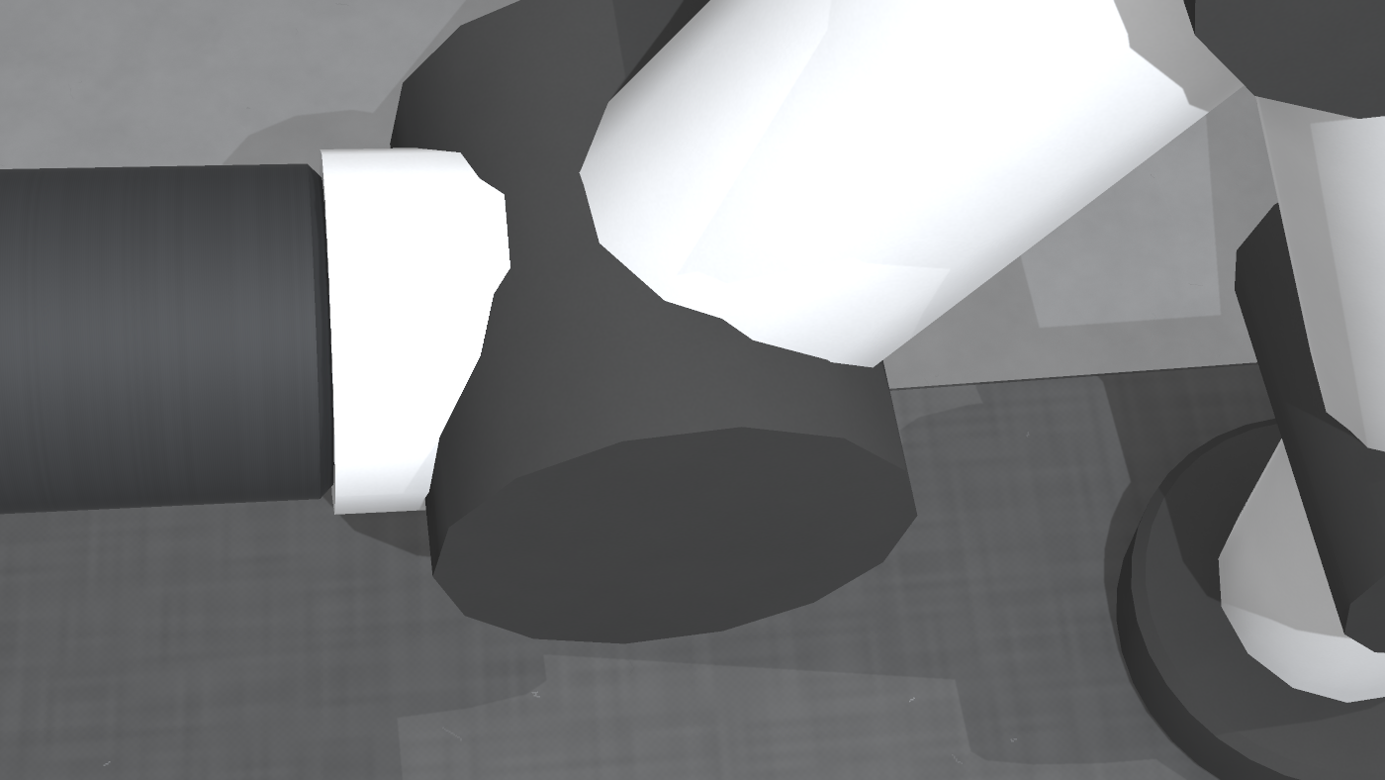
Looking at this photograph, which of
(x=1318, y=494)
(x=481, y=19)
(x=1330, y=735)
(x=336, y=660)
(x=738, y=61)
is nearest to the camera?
(x=738, y=61)

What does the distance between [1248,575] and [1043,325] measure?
1.045m

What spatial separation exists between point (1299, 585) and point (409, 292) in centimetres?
33.8

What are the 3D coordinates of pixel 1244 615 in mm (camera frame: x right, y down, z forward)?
(180, 74, 697)

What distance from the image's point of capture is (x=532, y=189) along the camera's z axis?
44.2cm

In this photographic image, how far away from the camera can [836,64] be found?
1.265ft

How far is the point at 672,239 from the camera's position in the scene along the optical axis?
1.375 feet

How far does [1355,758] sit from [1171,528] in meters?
0.096

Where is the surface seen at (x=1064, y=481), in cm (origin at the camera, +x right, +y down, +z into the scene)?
(13.5, 3.3, 77.4)

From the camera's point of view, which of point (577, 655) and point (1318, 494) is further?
point (577, 655)

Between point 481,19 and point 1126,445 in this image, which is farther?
point 1126,445

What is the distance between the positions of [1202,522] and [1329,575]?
138 mm

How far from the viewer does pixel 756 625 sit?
745mm

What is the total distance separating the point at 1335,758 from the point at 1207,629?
0.189ft

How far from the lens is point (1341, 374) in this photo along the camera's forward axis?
1.752 feet

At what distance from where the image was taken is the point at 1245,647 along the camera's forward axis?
2.315 ft

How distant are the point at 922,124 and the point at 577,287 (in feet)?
0.274

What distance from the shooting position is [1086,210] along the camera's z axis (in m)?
1.772

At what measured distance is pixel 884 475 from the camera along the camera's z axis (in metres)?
0.439

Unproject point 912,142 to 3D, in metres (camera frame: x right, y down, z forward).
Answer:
(0.040, -0.045, 0.384)

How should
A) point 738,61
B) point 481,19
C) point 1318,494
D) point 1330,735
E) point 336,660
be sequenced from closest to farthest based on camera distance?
point 738,61
point 481,19
point 1318,494
point 1330,735
point 336,660

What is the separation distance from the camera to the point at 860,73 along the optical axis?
0.383 metres
